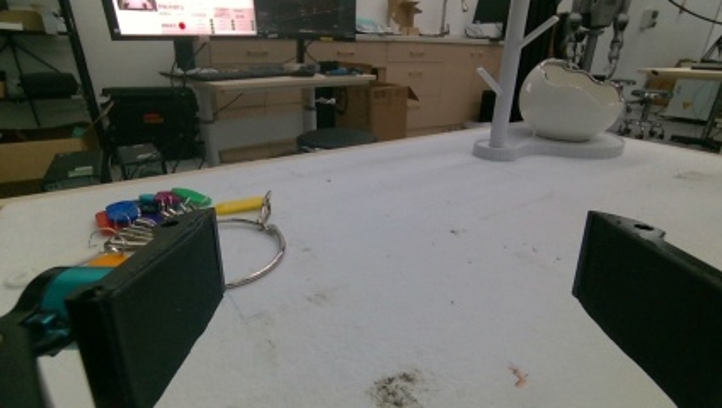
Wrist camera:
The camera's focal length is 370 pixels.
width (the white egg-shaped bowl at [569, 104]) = 0.128 metres
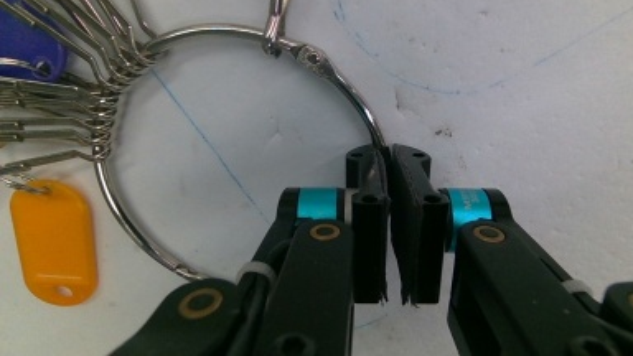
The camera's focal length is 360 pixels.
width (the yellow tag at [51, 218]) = 0.023 metres
